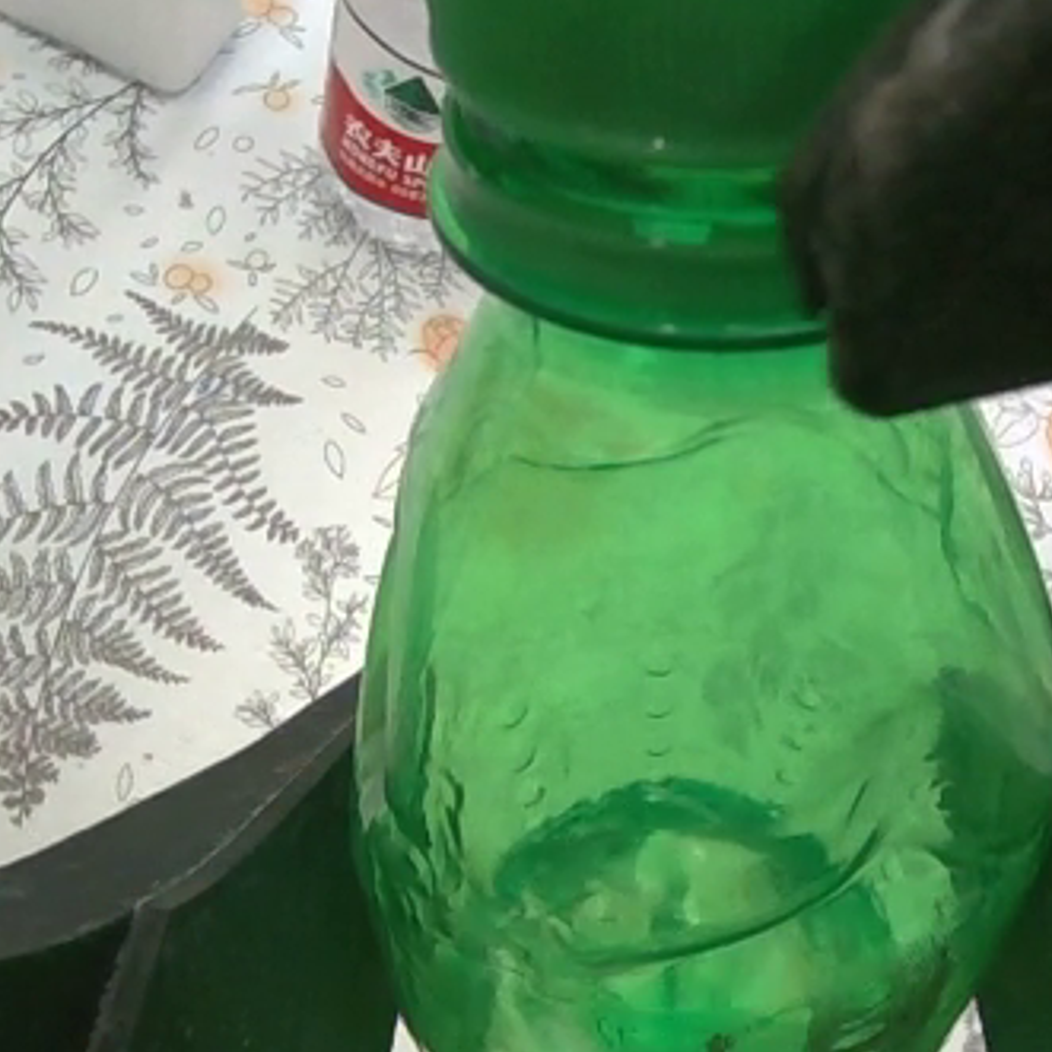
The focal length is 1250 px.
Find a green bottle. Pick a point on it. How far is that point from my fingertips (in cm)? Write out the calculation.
Where the fingertips would meet: at (688, 686), depth: about 14.9 cm
Green bottle: at (713, 732), depth: about 8.0 cm
Forward = object depth - fingertip depth = 8.0 - 14.9 = -6.9 cm
Right of the fingertips: about 0.2 cm
Down from the fingertips: about -0.5 cm
Straight-line distance = sqrt(forward^2 + right^2 + down^2) = sqrt((-6.9)^2 + 0.2^2 + (-0.5)^2) = 6.9 cm
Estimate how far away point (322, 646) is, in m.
0.351
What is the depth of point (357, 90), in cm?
35.1
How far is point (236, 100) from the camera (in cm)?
41.3
